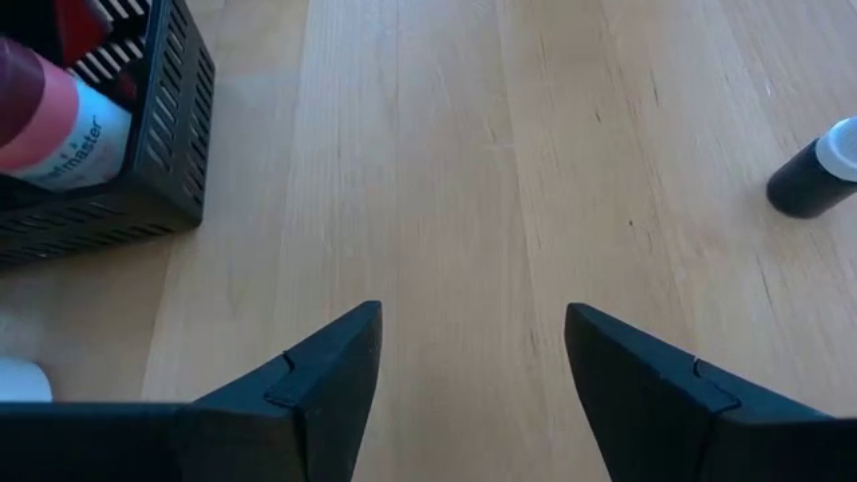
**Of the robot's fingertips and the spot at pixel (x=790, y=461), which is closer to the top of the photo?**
the robot's fingertips

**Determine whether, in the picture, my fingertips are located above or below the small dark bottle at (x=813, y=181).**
below

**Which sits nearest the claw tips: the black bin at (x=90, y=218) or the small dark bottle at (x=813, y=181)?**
the small dark bottle

